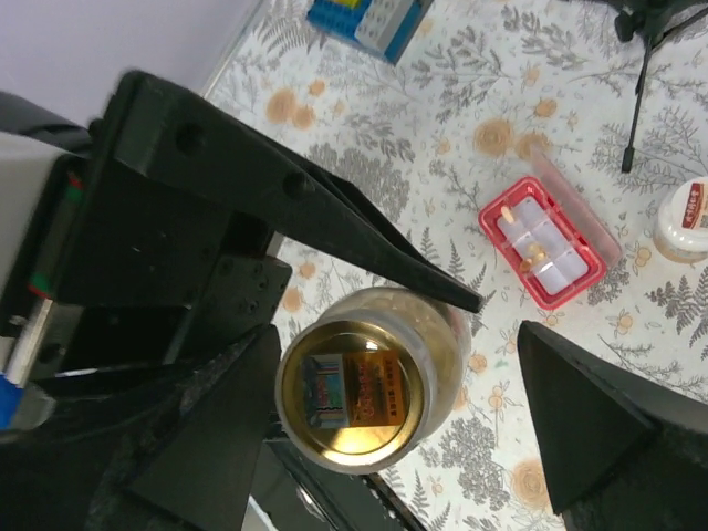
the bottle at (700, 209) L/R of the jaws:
right
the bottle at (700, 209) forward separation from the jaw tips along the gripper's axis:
142mm
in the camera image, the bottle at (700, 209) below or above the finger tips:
above
